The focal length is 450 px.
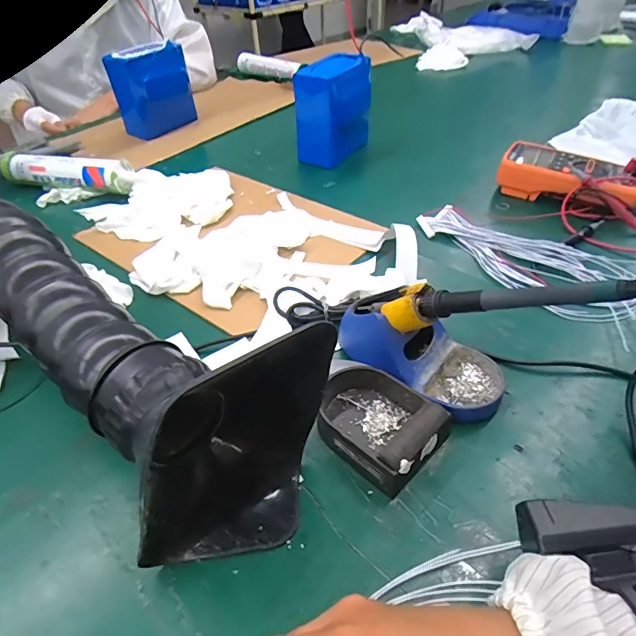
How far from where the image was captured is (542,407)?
15.23 inches

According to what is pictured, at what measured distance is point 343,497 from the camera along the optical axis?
33.7cm

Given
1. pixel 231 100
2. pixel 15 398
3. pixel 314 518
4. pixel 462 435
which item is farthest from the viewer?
pixel 231 100

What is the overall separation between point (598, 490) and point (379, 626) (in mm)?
221

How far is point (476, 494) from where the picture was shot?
33.1 cm

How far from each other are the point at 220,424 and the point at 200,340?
0.148 meters

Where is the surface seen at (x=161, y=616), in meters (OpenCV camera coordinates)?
(-0.100, 0.191, 0.286)

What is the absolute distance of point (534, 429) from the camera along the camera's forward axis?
0.371 m

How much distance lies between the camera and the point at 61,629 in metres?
0.284

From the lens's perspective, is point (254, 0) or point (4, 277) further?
point (254, 0)

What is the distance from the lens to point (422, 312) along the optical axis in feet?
1.210

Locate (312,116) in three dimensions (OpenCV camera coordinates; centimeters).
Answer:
(-0.8, -31.8, 70.4)

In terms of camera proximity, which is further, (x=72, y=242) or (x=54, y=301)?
(x=72, y=242)

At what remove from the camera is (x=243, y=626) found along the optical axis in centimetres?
27.7

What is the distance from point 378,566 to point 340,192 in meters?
0.571

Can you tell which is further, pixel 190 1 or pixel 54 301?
pixel 190 1

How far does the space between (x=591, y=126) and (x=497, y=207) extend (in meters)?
0.295

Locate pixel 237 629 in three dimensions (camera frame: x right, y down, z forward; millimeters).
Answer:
(-50, 193, 276)

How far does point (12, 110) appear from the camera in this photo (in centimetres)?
102.9

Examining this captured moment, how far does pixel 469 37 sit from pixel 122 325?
3.896ft

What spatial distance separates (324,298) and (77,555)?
31.4 cm

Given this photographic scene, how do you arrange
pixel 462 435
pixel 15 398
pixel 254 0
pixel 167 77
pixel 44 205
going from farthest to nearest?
pixel 254 0 > pixel 167 77 > pixel 44 205 > pixel 15 398 > pixel 462 435

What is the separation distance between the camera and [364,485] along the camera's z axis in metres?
0.341
